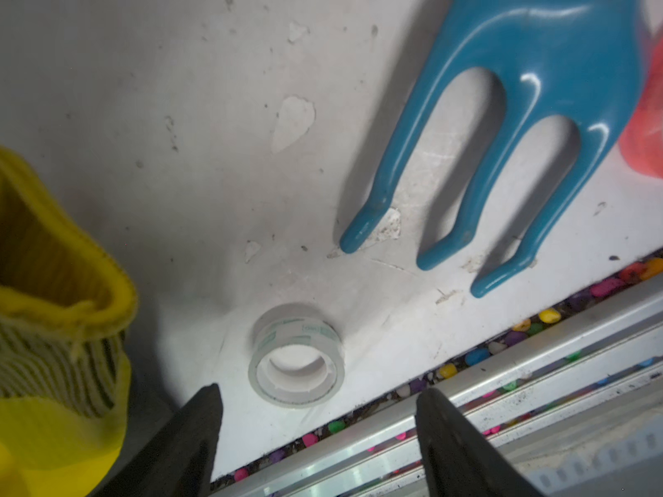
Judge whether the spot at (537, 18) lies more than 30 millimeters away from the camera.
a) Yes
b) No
a
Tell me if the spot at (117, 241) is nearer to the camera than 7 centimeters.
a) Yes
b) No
b
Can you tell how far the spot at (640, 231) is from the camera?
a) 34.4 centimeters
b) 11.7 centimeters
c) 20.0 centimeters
b
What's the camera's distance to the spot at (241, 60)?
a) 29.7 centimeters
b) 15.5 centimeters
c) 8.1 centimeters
c
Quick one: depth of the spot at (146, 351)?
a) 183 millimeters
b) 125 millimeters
b
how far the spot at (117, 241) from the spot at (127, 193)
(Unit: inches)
0.8 inches.
